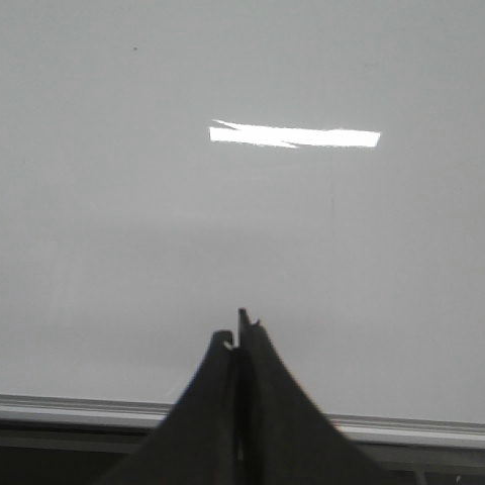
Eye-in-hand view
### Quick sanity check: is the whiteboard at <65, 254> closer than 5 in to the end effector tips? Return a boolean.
false

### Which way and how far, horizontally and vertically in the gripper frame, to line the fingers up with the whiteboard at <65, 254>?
4.9 in to the left, 2.8 in down

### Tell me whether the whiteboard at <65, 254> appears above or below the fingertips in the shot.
above

